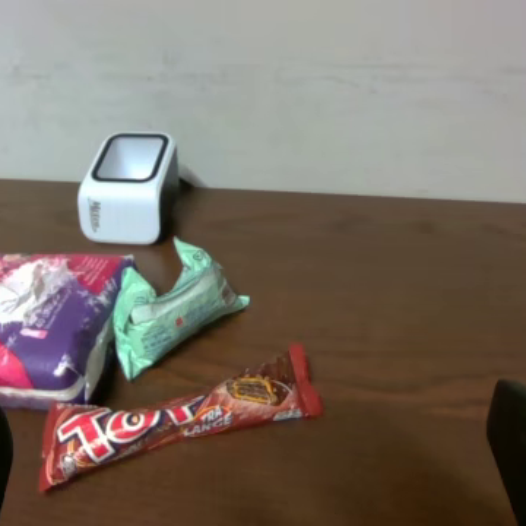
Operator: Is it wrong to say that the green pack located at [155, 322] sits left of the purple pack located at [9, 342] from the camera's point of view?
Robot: yes
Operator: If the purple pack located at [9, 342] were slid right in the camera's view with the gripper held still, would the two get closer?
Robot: yes
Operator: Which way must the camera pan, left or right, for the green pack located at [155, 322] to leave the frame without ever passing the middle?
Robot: right
